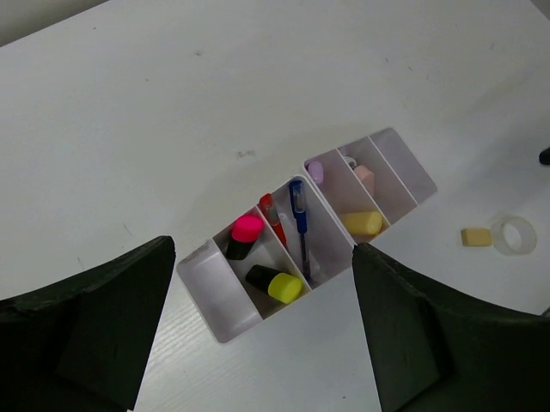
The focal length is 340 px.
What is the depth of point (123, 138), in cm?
43.7
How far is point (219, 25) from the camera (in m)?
0.492
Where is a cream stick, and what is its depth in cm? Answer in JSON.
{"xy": [361, 223], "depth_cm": 32.3}
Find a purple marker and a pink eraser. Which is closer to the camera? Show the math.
Purple marker: pixel (314, 172), depth: about 31.8 cm
Pink eraser: pixel (364, 178), depth: about 35.8 cm
Depths: 31.8 < 35.8
Closer to the camera: purple marker
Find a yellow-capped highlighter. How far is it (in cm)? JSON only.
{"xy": [279, 285], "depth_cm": 31.8}
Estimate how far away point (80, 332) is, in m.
0.080
